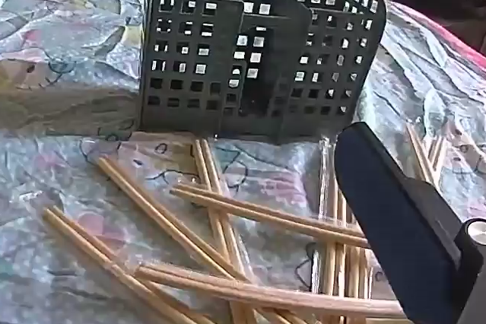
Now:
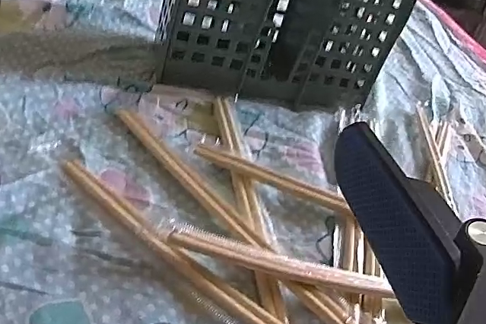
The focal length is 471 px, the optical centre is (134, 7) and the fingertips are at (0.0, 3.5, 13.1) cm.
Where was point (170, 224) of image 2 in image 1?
[140, 259]
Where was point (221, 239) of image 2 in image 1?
[194, 273]
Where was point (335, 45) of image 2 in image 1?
[308, 75]
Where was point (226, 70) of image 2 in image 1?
[203, 111]
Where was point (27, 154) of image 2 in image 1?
[9, 203]
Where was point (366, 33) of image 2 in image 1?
[343, 59]
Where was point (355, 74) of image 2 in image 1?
[336, 101]
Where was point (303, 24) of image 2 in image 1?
[276, 59]
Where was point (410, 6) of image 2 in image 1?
[381, 27]
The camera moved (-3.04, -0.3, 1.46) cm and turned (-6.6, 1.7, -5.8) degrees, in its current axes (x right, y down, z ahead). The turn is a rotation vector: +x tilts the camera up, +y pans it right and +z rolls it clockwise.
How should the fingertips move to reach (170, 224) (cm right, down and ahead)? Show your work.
Match in image 1: (140, 259)
Lens distortion: large, but it has little effect on this depth
With the camera's turn undone = (140, 259) rotated by (6.6, -1.7, 5.8) degrees = (105, 192)
Disparity in x = 105 − 170 = -65 px
Pixels from centre = 105 − 134 = -29 px
Depth = (focal length × move right − pixels from centre × move ahead) / disparity = (471 × (-3.04) − (-29) × 1.46) / (-65) = (-1431.84 − (-42.34)) / (-65) = -1389.5 / (-65) = 21.4 cm
Right of the camera ≈ 1.8 cm
Down from the camera ≈ 10.7 cm
Offset = (right, down, depth) − fingertips = (1.8, 10.7, 21.4) − (0.0, 3.5, 13.1) = (1.8, 7.2, 8.3) cm
Between the fingers? no
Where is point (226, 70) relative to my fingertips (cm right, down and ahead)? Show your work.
Match in image 1: (203, 111)
Lens distortion: small
With the camera's turn undone = (203, 111) rotated by (6.6, -1.7, 5.8) degrees = (180, 61)
Disparity in x = 180 − 226 = -46 px
Pixels from centre = 180 − 134 = 46 px
Depth = (focal length × move right − pixels from centre × move ahead) / disparity = (471 × (-3.04) − 46 × 1.46) / (-46) = (-1431.84 − 67.16) / (-46) = -1499 / (-46) = 32.6 cm
Right of the camera ≈ 6.5 cm
Down from the camera ≈ 4.5 cm
Offset = (right, down, depth) − fingertips = (6.5, 4.5, 32.6) − (0.0, 3.5, 13.1) = (6.5, 1.0, 19.5) cm
Between the fingers? no
